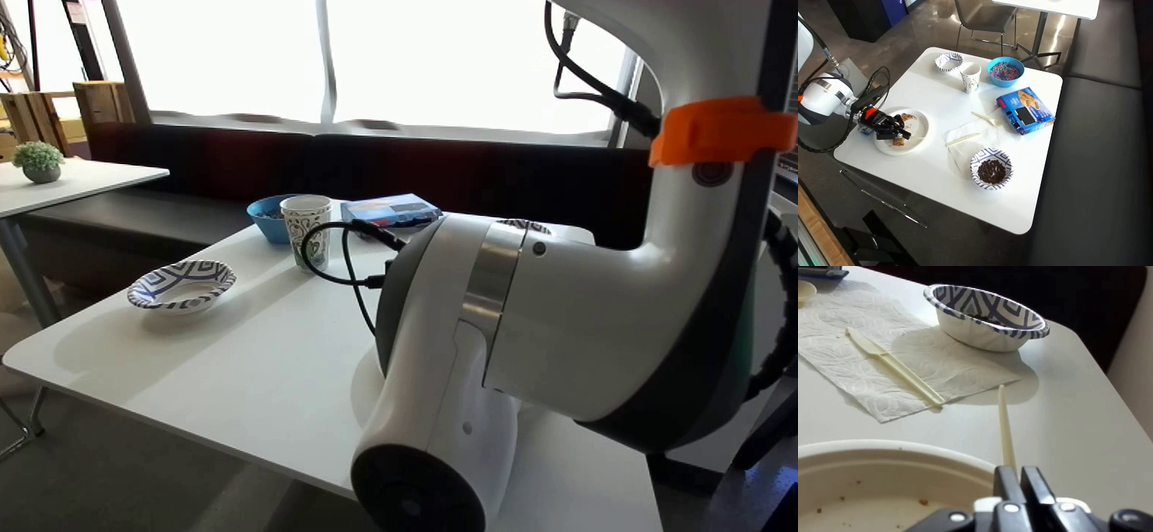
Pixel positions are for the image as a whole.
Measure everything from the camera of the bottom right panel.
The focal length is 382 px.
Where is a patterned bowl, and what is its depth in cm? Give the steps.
Location: (969, 329)
Edge pixels: (932, 305), (1044, 337)
Apparent size = sqrt((1044 - 932)**2 + (337 - 305)**2) = 116 px
Physical size ~ 12.5 cm
Distance = focal length * physical size / apparent size = 382 * 12.5 / 116 = 41.2 cm
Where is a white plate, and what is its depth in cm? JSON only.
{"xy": [839, 454], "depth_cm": 18.5}
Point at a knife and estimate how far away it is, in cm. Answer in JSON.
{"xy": [902, 373], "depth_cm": 31.8}
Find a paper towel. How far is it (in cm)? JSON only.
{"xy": [818, 342], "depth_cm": 33.2}
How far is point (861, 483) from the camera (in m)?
0.193
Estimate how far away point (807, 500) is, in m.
0.177
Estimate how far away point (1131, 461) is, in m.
0.307
